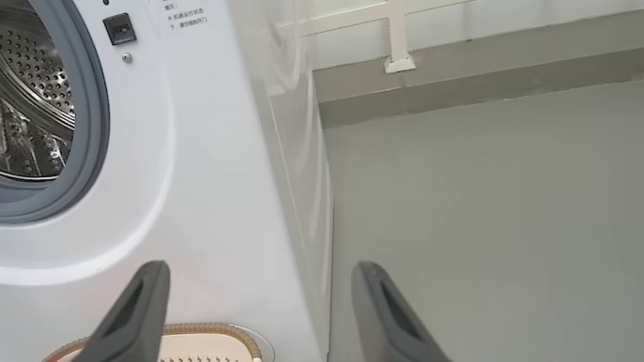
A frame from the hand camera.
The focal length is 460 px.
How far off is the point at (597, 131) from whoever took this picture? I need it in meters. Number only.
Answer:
1.049
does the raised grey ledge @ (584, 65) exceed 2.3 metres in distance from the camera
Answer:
No.
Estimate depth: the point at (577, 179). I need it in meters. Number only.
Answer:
0.920
